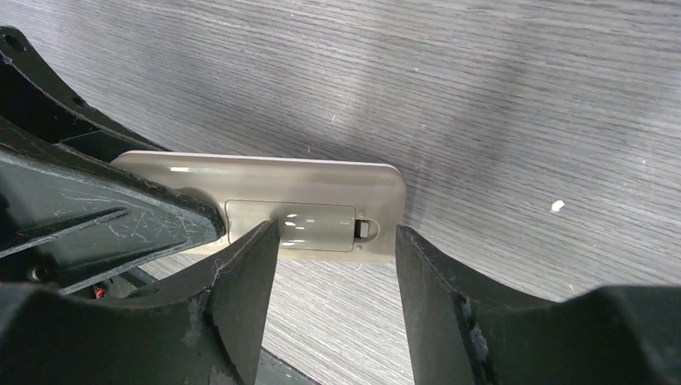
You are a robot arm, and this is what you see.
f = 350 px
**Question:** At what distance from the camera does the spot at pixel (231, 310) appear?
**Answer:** 88 mm

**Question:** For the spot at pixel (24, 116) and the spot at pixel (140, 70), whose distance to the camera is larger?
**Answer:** the spot at pixel (140, 70)

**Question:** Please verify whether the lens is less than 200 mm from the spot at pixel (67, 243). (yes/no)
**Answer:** yes

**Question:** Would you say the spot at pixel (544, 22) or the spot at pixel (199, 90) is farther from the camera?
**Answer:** the spot at pixel (199, 90)

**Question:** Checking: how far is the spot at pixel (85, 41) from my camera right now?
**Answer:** 231 mm

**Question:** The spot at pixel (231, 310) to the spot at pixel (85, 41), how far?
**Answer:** 243 mm

